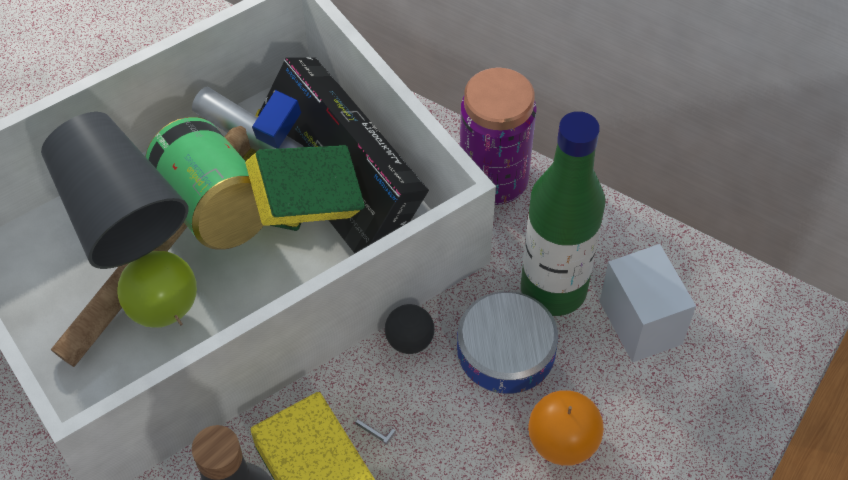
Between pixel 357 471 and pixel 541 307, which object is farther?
pixel 541 307

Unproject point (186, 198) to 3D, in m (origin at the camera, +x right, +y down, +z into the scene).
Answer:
(-0.200, -0.035, 1.070)

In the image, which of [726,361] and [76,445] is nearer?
[76,445]

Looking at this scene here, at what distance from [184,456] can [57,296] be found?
198mm

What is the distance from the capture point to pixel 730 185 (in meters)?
1.56

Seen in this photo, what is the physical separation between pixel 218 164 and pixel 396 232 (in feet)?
0.55

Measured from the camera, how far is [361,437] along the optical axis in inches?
41.70

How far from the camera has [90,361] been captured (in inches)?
43.13

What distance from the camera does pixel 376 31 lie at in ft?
5.69

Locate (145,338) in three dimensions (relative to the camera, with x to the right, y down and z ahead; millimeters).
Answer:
(-242, 86, 1108)

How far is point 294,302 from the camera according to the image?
0.99 metres

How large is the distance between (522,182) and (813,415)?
1.01 m

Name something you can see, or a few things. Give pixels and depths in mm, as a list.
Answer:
- can [207, 181]: 1061 mm
- hex key [376, 433]: 1056 mm

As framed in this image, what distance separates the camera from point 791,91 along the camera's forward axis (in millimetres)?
1385

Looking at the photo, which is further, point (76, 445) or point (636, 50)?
point (636, 50)

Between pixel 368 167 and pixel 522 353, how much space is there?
209mm

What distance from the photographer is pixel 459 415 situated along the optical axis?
3.510 ft

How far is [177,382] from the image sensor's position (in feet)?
3.19
